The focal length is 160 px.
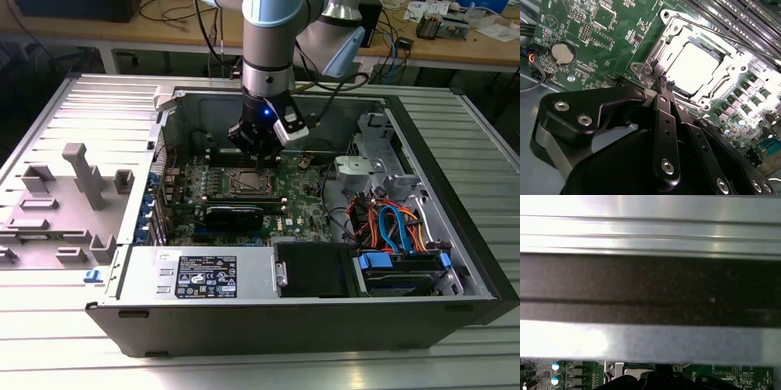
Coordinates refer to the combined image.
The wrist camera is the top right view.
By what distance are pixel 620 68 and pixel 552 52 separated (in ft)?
0.214

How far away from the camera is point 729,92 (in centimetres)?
17.7

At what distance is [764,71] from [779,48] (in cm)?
2.4

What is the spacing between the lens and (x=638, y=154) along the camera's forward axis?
74 millimetres

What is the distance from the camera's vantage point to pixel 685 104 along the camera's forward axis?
0.601ft

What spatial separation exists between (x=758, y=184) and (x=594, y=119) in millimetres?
86

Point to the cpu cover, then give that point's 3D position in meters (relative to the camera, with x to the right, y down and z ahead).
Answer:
(679, 34), at (0.026, -0.054, 0.141)

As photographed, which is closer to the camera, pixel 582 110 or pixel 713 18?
pixel 582 110

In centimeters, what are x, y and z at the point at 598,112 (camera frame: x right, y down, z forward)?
(-2.5, 0.8, 8.1)

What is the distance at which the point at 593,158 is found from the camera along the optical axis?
6.4 cm

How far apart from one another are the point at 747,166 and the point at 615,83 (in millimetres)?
121

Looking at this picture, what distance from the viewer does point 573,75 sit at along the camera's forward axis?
170mm

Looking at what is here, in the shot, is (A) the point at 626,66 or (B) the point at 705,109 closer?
(A) the point at 626,66

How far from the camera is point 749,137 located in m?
0.210

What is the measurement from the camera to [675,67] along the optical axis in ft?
0.510

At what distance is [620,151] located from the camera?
0.236ft

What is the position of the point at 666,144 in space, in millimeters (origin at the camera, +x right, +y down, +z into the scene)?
(8, 23, 76)
